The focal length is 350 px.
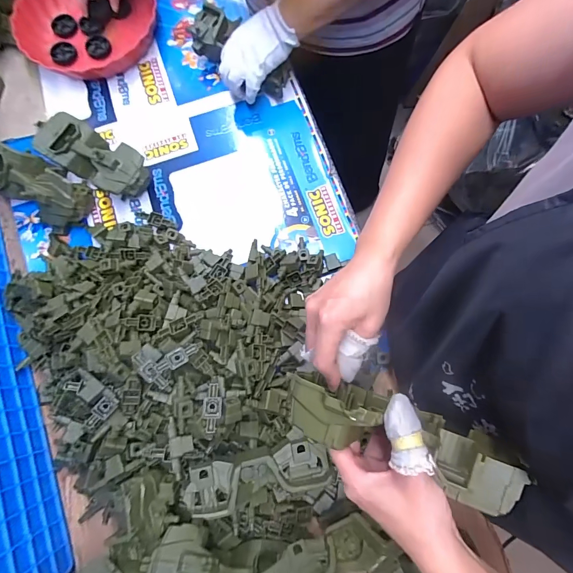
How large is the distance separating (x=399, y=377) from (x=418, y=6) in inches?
23.78

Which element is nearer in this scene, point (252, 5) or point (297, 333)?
point (297, 333)

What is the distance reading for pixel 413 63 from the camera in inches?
45.67

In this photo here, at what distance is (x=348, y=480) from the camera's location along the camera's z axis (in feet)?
0.848

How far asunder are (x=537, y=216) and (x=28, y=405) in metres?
0.621

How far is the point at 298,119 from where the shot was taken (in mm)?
611

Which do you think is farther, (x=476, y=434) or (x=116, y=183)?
(x=116, y=183)

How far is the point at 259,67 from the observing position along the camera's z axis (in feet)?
1.763

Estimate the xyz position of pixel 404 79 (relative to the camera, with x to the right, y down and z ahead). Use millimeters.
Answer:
(421, -734, 1213)

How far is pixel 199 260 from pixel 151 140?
24.8 cm

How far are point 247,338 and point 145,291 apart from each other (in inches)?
6.18

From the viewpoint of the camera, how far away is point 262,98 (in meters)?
0.622

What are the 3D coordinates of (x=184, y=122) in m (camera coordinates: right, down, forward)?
(-0.177, -0.288, 0.628)

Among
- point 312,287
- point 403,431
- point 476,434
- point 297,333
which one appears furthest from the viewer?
point 312,287

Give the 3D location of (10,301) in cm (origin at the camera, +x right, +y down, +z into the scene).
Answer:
(-39.5, 2.2, 53.2)

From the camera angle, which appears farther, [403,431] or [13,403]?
[13,403]

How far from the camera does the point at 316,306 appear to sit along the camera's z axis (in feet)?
0.952

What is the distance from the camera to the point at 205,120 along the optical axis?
0.629 metres

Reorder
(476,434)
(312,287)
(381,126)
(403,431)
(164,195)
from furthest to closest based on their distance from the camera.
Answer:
(381,126) → (164,195) → (312,287) → (476,434) → (403,431)

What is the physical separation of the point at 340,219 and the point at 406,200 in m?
0.261

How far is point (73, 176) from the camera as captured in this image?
586 mm

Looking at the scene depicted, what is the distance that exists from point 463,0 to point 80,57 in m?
1.026

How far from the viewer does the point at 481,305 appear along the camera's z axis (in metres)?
0.222
